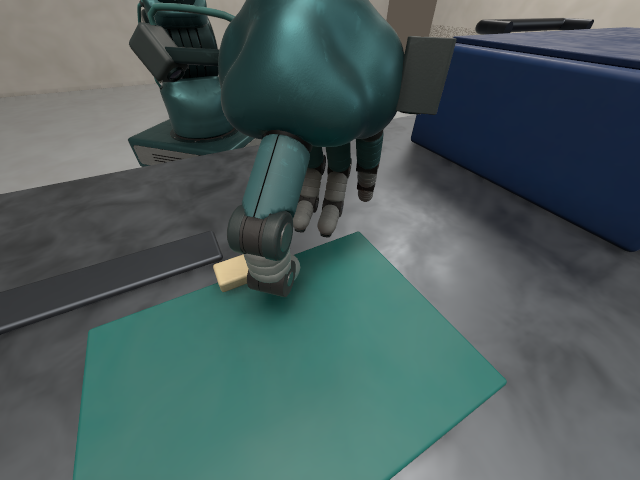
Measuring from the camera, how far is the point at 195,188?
0.39 m

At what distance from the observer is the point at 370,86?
0.386ft

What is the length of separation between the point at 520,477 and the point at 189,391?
197mm

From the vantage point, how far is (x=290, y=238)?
12.6cm

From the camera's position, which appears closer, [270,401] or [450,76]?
[270,401]

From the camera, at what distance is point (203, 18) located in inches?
20.42

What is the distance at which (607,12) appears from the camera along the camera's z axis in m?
2.91

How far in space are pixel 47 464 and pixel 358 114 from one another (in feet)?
0.87

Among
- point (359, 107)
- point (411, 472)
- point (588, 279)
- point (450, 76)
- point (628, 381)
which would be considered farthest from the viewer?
point (450, 76)

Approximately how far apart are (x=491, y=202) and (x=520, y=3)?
5.05 metres

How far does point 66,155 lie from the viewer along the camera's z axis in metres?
2.36

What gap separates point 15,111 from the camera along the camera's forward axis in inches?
126.59

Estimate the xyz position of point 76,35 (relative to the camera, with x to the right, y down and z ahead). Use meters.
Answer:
(-3.333, -2.799, 3.614)

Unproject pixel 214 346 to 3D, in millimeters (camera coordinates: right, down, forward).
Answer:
(-56, 57, 141)

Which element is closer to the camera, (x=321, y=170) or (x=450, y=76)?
(x=321, y=170)

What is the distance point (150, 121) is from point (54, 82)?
2.20 m

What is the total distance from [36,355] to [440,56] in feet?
1.10

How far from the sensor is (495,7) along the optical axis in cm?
378.1

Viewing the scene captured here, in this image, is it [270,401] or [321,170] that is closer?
[270,401]

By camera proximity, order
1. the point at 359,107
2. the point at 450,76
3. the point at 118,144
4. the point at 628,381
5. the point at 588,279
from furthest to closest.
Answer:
the point at 118,144 → the point at 450,76 → the point at 588,279 → the point at 628,381 → the point at 359,107

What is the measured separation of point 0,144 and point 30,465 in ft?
12.65

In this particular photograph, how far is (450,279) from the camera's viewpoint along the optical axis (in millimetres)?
268

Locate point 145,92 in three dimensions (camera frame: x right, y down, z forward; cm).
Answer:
(-258.8, -218.8, 391.6)
